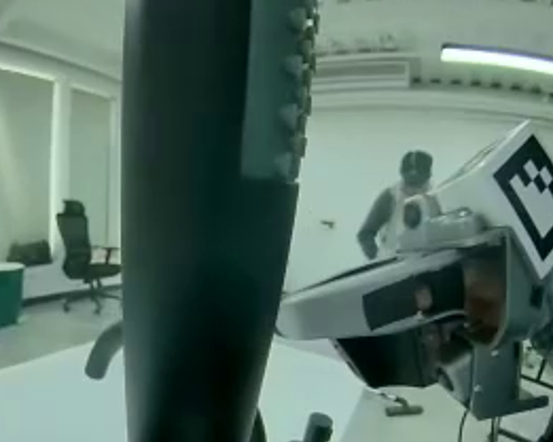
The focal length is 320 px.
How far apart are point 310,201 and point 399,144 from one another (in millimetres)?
1338

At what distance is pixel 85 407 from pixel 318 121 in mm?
4424

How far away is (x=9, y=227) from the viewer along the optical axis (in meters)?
2.669

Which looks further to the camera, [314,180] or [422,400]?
[314,180]

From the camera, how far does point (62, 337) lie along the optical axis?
6.967 feet

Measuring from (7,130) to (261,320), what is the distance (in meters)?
3.926

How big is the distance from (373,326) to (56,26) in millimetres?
3973

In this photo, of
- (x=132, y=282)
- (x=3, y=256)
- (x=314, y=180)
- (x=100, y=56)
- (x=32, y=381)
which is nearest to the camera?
(x=132, y=282)

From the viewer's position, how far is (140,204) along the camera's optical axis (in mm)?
61

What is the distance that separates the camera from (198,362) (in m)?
0.061

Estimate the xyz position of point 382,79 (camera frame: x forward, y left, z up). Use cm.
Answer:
(359.9, -116.7, 152.4)

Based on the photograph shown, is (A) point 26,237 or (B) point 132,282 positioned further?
(A) point 26,237

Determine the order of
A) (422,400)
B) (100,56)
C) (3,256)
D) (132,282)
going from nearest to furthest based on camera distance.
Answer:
(132,282)
(422,400)
(3,256)
(100,56)

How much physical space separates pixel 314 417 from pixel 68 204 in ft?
11.242

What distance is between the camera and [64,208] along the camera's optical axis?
296.6cm

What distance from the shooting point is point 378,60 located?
341.9 cm

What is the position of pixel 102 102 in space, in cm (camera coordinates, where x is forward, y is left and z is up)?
(383.0, 212.9, 167.7)

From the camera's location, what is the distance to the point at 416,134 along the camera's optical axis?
4.062m

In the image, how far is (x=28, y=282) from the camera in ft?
9.041

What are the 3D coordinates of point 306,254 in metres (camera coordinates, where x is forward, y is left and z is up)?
(4.686, -0.423, -0.468)

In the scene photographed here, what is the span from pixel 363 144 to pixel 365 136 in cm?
10.9

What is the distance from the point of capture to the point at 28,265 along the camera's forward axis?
2.792 metres

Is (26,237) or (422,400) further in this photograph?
(26,237)
